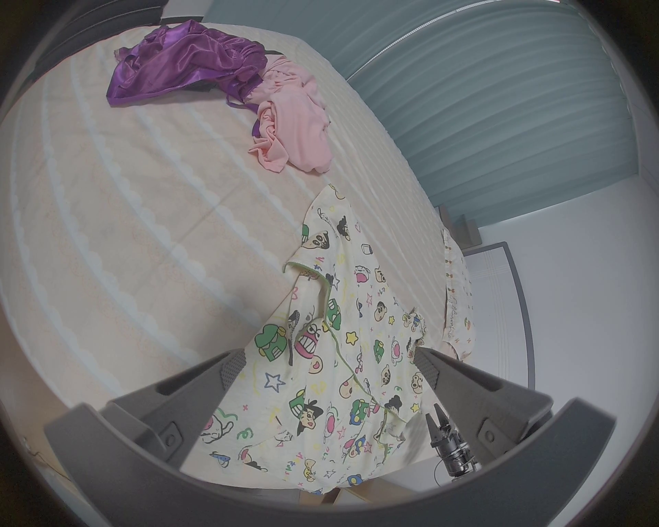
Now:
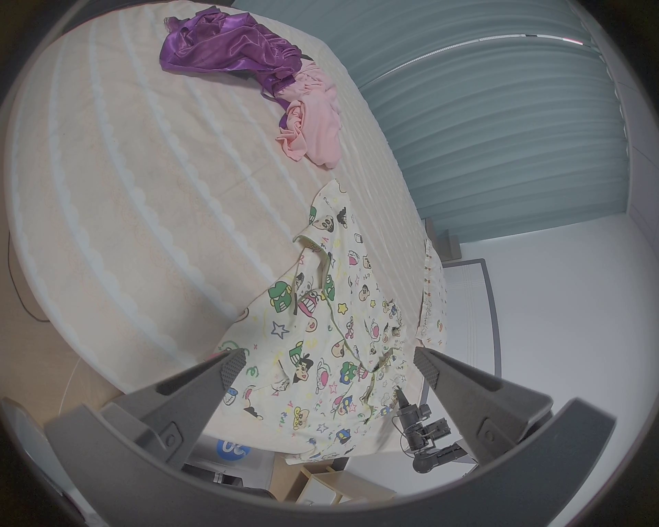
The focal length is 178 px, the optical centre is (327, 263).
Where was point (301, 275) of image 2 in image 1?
[295, 314]
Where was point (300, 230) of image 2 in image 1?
[289, 256]
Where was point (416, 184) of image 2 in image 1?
[423, 171]
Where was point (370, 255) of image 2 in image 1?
[383, 264]
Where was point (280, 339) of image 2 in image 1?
[276, 393]
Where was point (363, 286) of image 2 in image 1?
[379, 304]
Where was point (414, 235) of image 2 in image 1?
[429, 227]
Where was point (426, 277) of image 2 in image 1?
[448, 271]
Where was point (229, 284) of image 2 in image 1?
[210, 343]
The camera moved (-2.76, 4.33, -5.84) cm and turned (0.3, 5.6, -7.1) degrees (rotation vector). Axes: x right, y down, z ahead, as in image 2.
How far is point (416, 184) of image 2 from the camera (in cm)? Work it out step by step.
Same point in image 1: (423, 171)
Lens distortion: too large to triangulate
Depth by eye: about 136.6 cm
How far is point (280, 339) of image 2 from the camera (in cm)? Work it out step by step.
Same point in image 1: (276, 393)
Lens distortion: too large to triangulate
Depth by eye: about 22.6 cm
